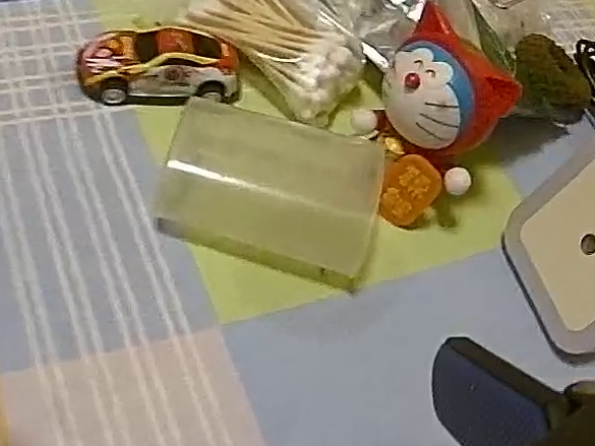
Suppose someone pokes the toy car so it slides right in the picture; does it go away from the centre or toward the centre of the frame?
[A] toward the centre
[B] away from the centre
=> [A] toward the centre
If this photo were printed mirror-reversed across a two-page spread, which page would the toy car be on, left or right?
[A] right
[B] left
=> [A] right
